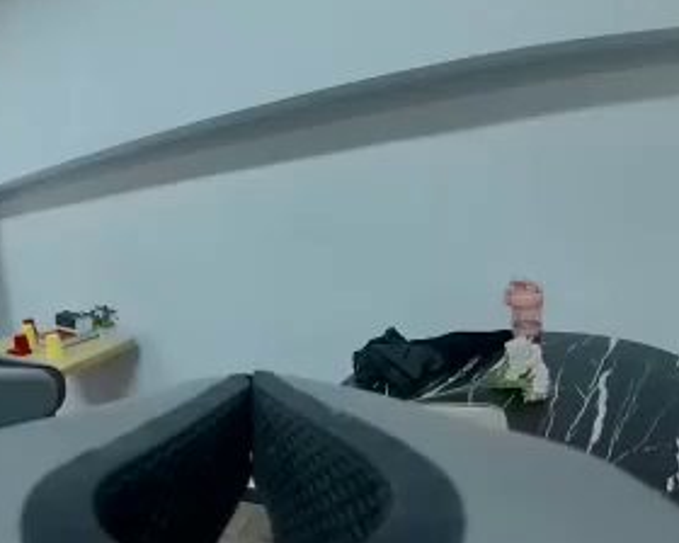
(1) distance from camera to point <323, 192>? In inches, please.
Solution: Looks like 43.1 inches.
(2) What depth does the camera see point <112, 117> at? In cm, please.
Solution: It's 105.5 centimetres away.
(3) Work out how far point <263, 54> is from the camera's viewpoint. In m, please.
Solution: Looks like 0.909 metres.
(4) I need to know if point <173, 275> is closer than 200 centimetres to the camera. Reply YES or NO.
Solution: YES
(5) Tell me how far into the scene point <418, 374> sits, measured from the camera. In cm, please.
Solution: Approximately 80.7 centimetres.
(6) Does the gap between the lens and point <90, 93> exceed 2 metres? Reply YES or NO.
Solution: NO
